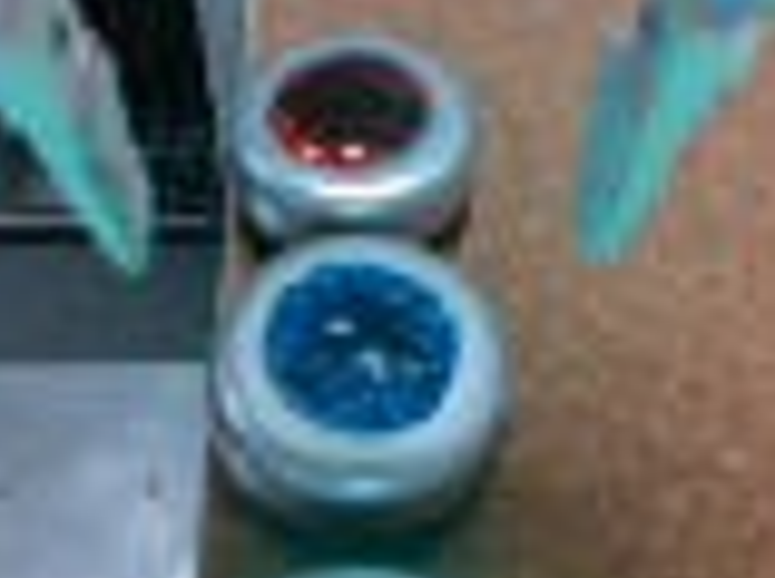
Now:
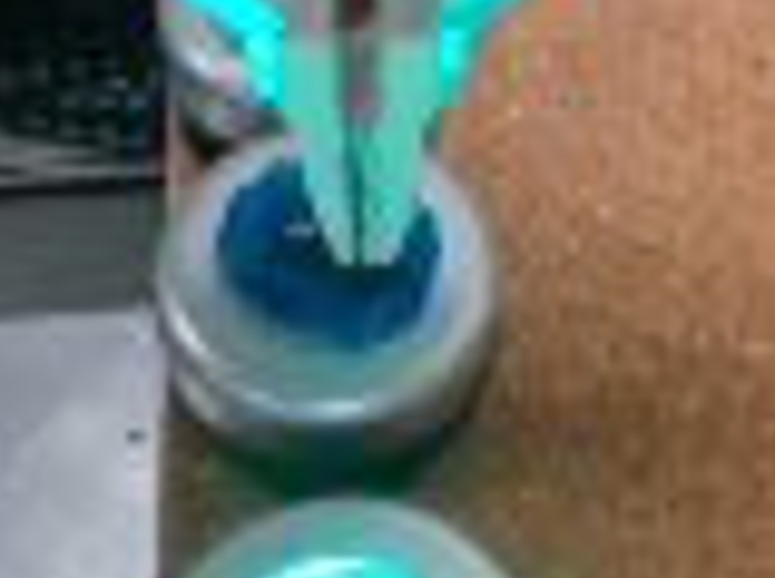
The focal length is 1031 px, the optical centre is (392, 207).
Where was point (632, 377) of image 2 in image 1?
[624, 475]
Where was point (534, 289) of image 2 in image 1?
[541, 388]
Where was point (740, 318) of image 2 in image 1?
[726, 428]
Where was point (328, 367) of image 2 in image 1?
[355, 449]
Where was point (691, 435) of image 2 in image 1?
[674, 533]
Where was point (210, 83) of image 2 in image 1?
[267, 187]
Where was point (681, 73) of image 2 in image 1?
[686, 199]
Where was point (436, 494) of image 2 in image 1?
[442, 570]
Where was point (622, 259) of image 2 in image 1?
[622, 367]
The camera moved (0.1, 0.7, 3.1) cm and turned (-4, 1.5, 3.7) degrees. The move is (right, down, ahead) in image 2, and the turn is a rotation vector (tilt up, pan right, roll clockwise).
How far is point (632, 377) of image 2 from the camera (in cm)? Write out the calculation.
Match in image 1: (624, 475)
Lens distortion: small
Without the rotation = (624, 475) rotated by (4, -1.5, -3.7) degrees = (607, 384)
Shift in x = 607 - 632 = -25 px
Pixels from centre = 607 - 392 = 215 px
Depth = (focal length * move right - pixels from centre * move ahead) / shift = (1031 * 0.1 - 215 * 3.1) / (-25) = (103.1 - 666.5) / (-25) = -563.4 / (-25) = 22.5 cm
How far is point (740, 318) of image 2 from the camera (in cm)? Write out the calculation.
Match in image 1: (726, 428)
Lens distortion: small
Without the rotation = (726, 428) rotated by (4, -1.5, -3.7) degrees = (704, 332)
Shift in x = 704 - 740 = -36 px
Pixels from centre = 704 - 392 = 312 px
Depth = (focal length * move right - pixels from centre * move ahead) / shift = (1031 * 0.1 - 312 * 3.1) / (-36) = (103.1 - 967.2) / (-36) = -864.1 / (-36) = 24.0 cm
